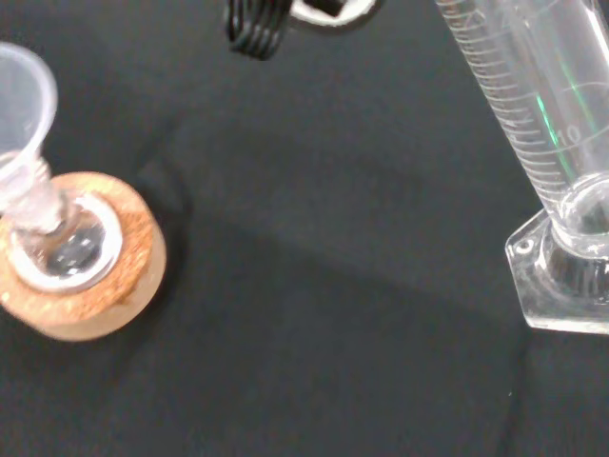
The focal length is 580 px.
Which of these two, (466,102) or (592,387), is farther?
(466,102)

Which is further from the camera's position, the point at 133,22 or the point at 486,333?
the point at 133,22

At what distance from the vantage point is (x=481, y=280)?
0.387m

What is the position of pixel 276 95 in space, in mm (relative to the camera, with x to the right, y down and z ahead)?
(-23, -100, 435)

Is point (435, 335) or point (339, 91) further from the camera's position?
point (339, 91)

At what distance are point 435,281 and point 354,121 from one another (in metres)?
0.132

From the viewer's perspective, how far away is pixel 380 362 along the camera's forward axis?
36.6cm

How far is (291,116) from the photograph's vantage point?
0.429 m

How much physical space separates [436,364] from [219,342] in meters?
0.137

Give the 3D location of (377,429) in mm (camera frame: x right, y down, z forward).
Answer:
(42, 120, 350)

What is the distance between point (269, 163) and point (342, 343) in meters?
0.137

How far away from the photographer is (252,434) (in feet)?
1.140

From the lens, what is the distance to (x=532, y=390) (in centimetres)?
36.2

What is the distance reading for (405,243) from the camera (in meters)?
0.395

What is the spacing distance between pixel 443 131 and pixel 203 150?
0.577ft

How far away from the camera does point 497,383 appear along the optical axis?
0.363m

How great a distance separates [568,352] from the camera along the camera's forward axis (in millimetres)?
372

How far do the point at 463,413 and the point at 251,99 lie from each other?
0.261m

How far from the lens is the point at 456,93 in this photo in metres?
0.440

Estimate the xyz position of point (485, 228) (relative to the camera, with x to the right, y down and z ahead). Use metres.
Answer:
(0.123, 0.000, 0.401)

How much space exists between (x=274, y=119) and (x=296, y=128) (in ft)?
0.058
